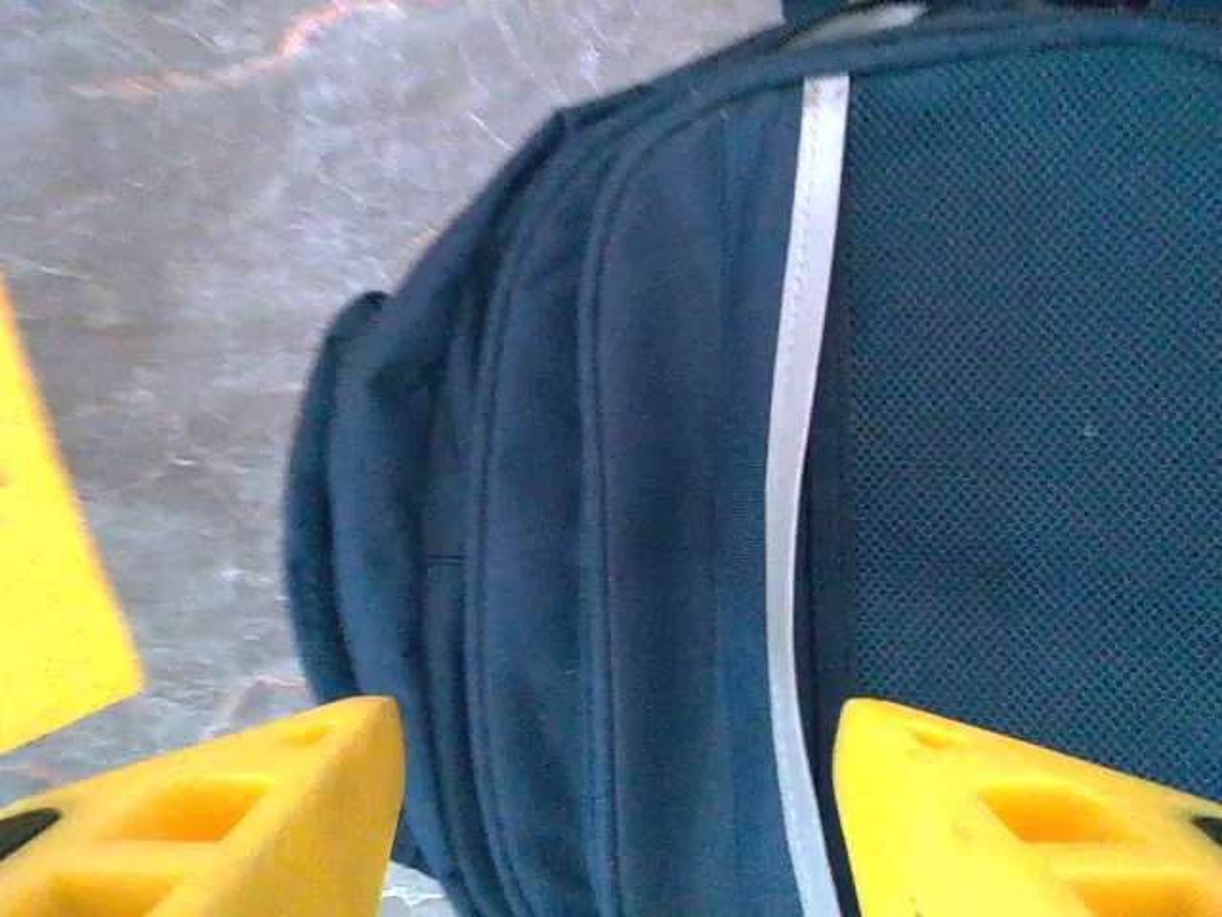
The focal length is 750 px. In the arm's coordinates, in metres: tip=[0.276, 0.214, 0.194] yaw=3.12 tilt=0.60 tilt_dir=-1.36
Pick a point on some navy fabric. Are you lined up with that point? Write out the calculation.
Navy fabric: pixel (631, 480)
Where the gripper would land if lowered vertically: (675, 649)
Error right in the picture ≈ -0.009 m
Error up in the picture ≈ 0.039 m
Picture right, in the arm's axes = (cos(yaw), sin(yaw)) = (cos(3.12), sin(3.12)) = (-1.000, 0.022)
Picture up, in the arm's axes = (-sin(yaw), cos(yaw)) = (-0.022, -1.000)
Move = error right · picture right + error up · picture up = -0.009 · (-1.000, 0.022) + 0.039 · (-0.022, -1.000) = (0.008, -0.039) m
Target = tip + move = (0.276, 0.214) + (0.008, -0.039) = (0.284, 0.175) m
Distance to move = √(0.008² + (-0.039)²) = 0.040 m
Lined up (within 0.02 m)? 0.040 ≥ 0.02, so no
